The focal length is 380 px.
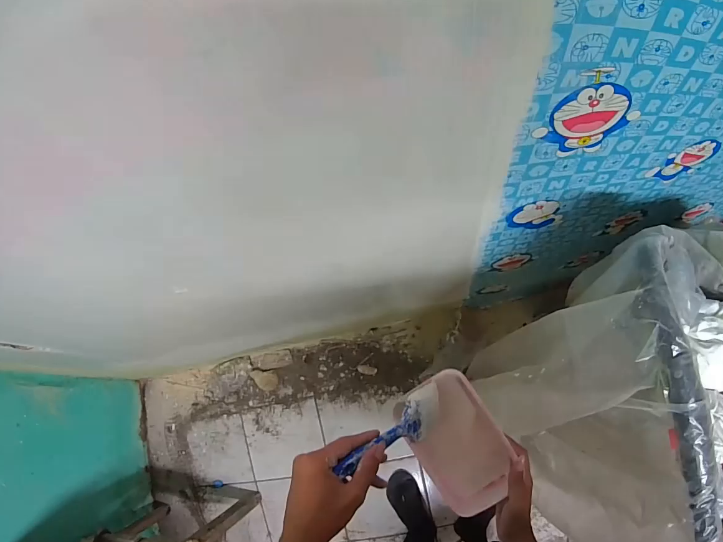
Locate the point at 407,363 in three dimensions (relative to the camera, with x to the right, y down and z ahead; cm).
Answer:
(15.3, 30.6, 123.5)

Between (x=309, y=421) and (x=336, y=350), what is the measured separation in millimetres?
269

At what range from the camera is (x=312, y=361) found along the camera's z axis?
51.11 inches

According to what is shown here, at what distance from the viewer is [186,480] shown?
1.280 meters

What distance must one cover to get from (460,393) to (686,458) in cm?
32.7

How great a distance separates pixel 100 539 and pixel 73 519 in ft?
0.408

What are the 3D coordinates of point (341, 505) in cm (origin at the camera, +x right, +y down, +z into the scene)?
(-1.9, 21.1, 30.1)

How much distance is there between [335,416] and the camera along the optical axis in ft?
4.029

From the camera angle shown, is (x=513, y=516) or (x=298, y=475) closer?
(x=298, y=475)

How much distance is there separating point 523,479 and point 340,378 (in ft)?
3.000

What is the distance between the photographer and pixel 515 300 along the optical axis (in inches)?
47.54

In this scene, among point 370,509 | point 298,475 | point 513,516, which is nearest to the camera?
point 298,475

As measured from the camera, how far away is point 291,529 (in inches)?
11.46

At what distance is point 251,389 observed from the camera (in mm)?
1308

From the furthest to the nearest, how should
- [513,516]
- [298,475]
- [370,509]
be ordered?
[370,509], [513,516], [298,475]

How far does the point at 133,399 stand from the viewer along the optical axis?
1291 mm

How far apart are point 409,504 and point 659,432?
959mm

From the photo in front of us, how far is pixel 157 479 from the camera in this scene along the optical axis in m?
1.285

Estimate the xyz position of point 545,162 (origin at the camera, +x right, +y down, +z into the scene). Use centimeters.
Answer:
(21.3, -13.4, 40.1)

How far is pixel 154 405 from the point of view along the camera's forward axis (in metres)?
1.389

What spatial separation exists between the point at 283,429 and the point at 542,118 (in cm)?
125.7

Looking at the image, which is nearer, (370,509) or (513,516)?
(513,516)
